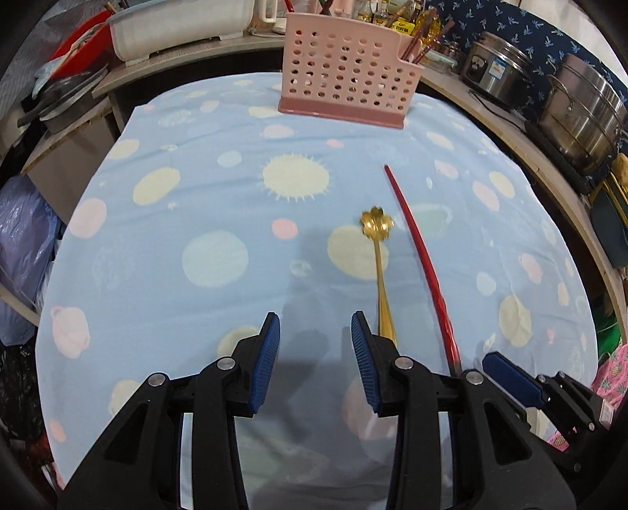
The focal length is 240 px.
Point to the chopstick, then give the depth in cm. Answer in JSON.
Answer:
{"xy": [424, 259], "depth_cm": 18.0}

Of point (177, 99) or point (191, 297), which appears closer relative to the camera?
point (191, 297)

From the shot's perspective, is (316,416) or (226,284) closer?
(316,416)

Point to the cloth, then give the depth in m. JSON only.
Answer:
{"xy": [196, 195], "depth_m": 0.189}

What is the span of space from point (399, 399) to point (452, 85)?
816 mm

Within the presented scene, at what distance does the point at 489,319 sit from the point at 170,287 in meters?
0.248

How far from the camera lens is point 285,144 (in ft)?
0.794

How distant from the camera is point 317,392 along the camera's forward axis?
0.123 m

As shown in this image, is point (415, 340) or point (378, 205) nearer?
point (415, 340)

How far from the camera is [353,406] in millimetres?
120

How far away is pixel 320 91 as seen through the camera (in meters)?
0.265

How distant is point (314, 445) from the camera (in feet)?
0.345

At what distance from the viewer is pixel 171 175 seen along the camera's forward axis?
0.201m

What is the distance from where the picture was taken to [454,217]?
8.50 inches

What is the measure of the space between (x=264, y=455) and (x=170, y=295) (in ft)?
0.386

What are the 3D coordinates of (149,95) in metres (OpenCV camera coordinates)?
(-0.422, -0.407, 0.407)

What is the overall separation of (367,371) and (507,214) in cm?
30.0

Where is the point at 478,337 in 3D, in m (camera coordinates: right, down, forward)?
(0.128, 0.065, 0.149)

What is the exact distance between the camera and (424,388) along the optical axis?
6.3 centimetres
